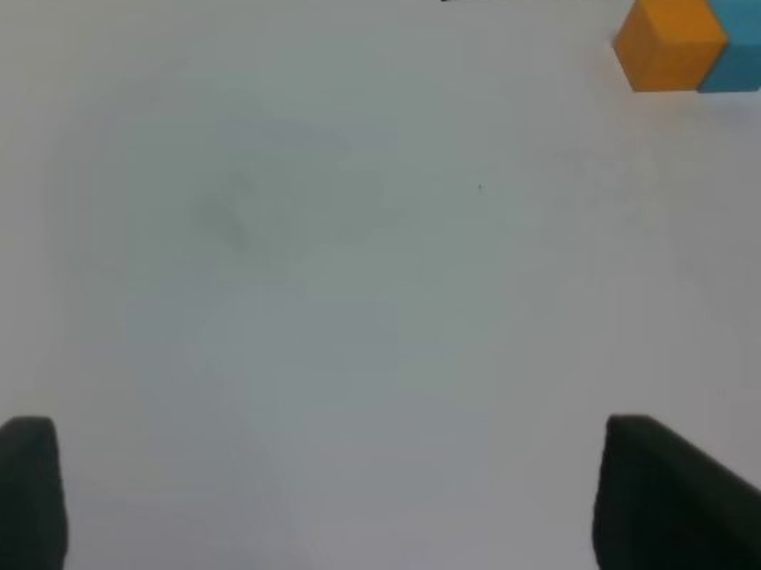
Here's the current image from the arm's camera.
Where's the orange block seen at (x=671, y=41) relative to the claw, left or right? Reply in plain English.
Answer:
Right, no doubt.
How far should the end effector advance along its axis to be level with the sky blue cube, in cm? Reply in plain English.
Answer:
Still 37.9cm.
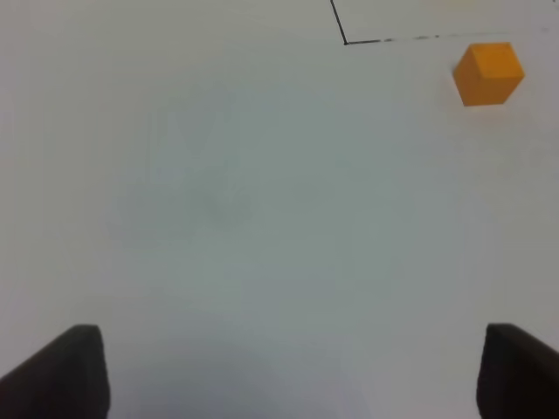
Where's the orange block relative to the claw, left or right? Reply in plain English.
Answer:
Right, no doubt.
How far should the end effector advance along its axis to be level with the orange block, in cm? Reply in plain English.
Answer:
Still 35.7cm.
